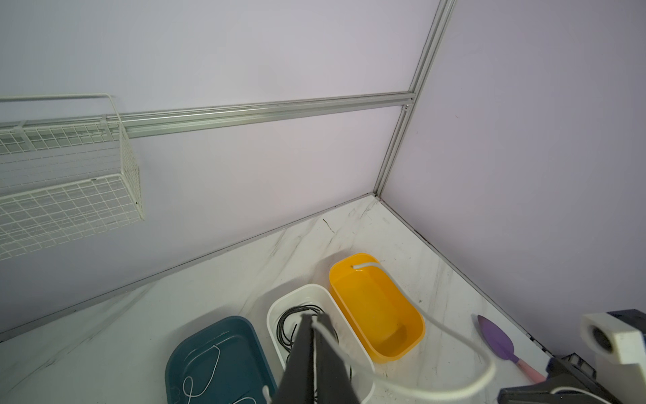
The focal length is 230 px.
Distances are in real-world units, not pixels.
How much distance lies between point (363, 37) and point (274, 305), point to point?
I get 25.1 in.
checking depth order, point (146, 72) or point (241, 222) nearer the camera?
Point (146, 72), by the look of it.
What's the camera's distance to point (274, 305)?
About 20.6 in.
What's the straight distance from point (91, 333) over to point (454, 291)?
Roughly 36.7 in.
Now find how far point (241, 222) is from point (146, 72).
About 16.3 in, straight-line.
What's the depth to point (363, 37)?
The camera is 22.0 in from point (363, 37).
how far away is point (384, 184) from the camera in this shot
About 39.5 in from the camera.
